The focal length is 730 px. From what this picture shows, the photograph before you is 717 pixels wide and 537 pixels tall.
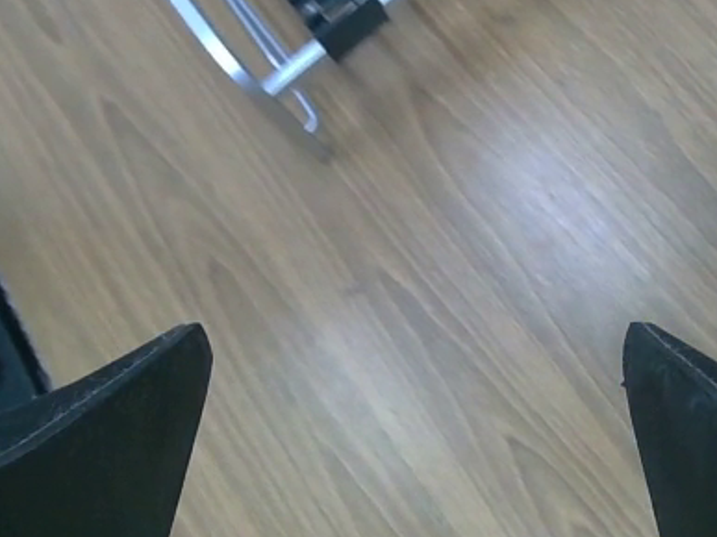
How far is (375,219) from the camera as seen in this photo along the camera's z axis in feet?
1.18

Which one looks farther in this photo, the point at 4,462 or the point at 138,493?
the point at 138,493

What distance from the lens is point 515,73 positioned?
0.35 metres

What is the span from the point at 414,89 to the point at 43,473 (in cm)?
30.1

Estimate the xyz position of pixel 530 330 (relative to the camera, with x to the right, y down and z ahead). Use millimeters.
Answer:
(78, 28, 325)

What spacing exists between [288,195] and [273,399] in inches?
4.02

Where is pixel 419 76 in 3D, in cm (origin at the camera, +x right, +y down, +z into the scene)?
(3.1, -9.7, 36.4)

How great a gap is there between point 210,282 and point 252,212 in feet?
0.14

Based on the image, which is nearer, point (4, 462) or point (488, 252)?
point (4, 462)

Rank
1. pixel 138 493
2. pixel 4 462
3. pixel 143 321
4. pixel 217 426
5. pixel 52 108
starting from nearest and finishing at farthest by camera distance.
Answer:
1. pixel 4 462
2. pixel 138 493
3. pixel 217 426
4. pixel 143 321
5. pixel 52 108

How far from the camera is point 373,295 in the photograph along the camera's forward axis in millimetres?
353

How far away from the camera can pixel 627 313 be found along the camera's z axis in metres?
0.31

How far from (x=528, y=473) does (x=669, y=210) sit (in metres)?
0.13

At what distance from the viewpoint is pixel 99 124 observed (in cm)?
42.6

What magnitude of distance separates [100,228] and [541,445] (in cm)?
26.1

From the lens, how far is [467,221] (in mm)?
343

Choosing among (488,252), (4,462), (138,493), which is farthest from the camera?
(488,252)

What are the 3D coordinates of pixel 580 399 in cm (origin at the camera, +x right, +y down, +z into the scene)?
(9.8, 5.8, 31.3)

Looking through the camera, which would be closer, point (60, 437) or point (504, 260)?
point (60, 437)

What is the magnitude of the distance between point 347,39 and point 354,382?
157 millimetres

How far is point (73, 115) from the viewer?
0.43m

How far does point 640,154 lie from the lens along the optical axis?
0.32 meters

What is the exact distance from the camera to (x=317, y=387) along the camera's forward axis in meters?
0.36
